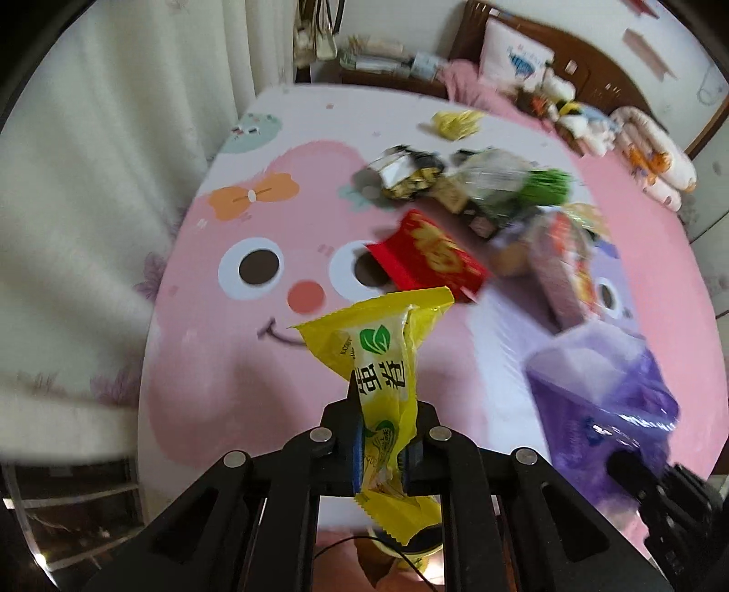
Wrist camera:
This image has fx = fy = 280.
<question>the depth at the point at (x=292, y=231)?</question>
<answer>0.262 m</answer>
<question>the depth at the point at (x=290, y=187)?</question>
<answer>0.285 m</answer>
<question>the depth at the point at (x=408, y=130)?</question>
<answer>0.365 m</answer>
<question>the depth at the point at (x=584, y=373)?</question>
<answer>0.105 m</answer>
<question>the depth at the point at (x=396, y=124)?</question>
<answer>0.367 m</answer>
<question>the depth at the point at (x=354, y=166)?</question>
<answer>0.311 m</answer>
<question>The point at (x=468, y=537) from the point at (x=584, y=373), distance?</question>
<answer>0.109 m</answer>
